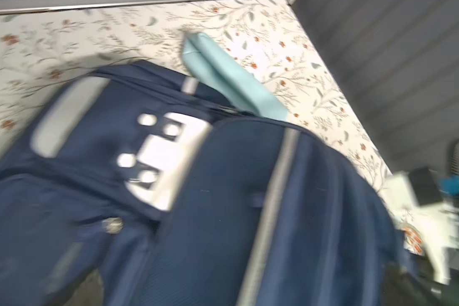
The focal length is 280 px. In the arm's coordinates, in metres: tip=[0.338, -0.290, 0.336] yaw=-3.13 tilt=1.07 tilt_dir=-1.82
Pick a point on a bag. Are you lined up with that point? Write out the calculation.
Bag: pixel (229, 227)
Spot straight below the gripper: (141, 293)
Gap right in the picture ≈ 0.067 m
Gap up in the picture ≈ 0.049 m
Picture right, in the arm's axes = (cos(yaw), sin(yaw)) = (cos(-3.13), sin(-3.13)) = (-1.000, -0.012)
Picture up, in the arm's axes = (-sin(yaw), cos(yaw)) = (0.012, -1.000)
Move = gap right × picture right + gap up × picture up = 0.067 × (-1.000, -0.012) + 0.049 × (0.012, -1.000) = (-0.066, -0.050) m
New position = tip + move = (0.338, -0.290) + (-0.066, -0.050) = (0.272, -0.340) m
Distance to move = √((-0.066)² + (-0.050)²) = 0.083 m
Lined up (within 0.02 m)? 0.083 ≥ 0.02, so no
